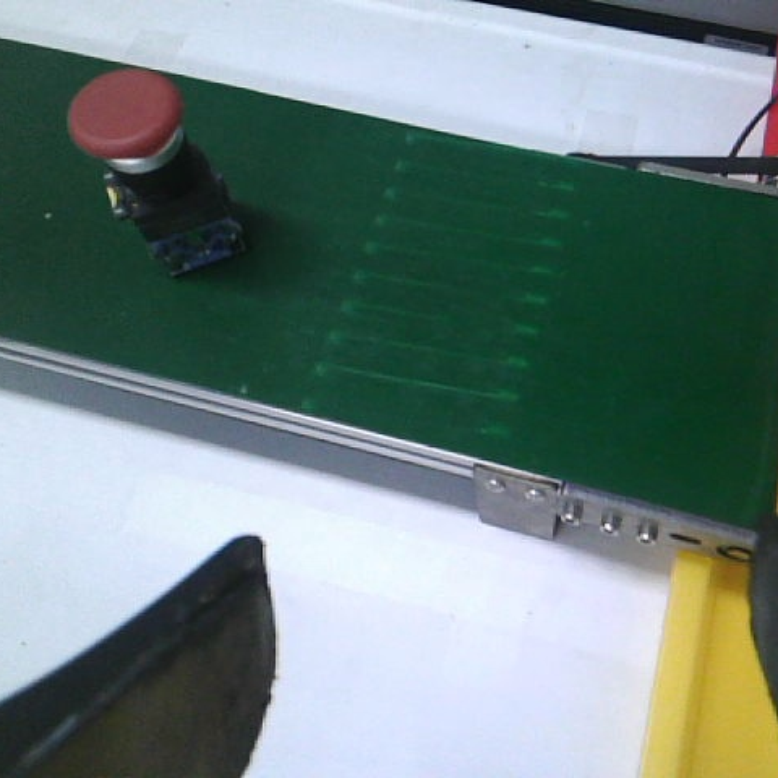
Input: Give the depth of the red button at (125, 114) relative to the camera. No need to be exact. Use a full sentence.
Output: The camera is separated from the red button at (125, 114) by 11 in.
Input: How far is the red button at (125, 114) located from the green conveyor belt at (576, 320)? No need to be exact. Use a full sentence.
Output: The green conveyor belt at (576, 320) lies at a distance from the red button at (125, 114) of about 7 in.
